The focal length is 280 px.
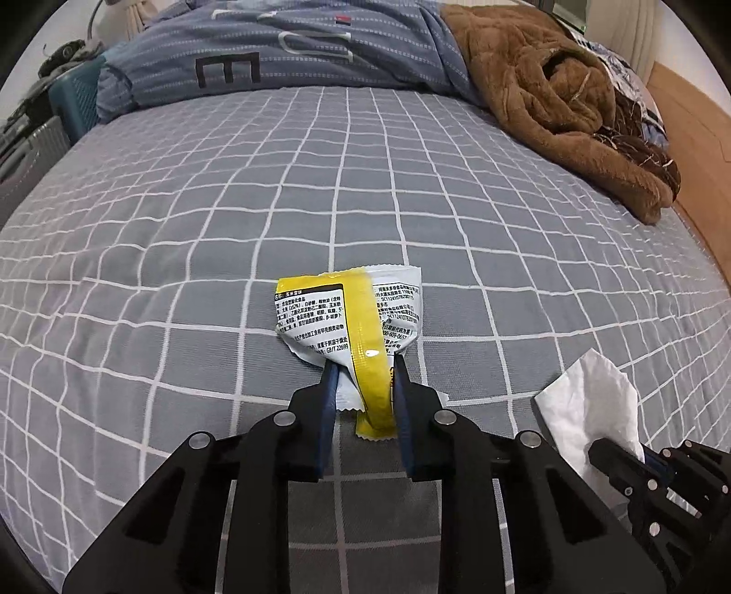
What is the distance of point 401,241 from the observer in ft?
0.641

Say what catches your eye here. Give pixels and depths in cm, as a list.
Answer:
- tissue (589, 402): 11.0 cm

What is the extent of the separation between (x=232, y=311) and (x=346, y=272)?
2.78 inches

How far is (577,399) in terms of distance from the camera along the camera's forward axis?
11.4 centimetres

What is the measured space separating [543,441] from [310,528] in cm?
10.4

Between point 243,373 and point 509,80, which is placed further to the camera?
point 509,80

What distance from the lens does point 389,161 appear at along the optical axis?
276mm

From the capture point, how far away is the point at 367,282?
0.421ft

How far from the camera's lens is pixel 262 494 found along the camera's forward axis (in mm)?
49

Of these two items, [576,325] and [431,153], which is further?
[431,153]

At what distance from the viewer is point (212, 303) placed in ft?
0.491

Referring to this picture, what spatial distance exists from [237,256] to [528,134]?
0.527m

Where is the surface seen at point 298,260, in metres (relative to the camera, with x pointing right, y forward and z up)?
(-0.041, 0.176, 0.026)

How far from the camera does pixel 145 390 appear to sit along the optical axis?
0.112 metres

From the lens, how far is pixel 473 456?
0.060 metres

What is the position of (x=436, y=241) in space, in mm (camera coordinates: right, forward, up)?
(54, 200, 44)

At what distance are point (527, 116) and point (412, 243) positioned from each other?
45.2 cm

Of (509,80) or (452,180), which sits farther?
(509,80)
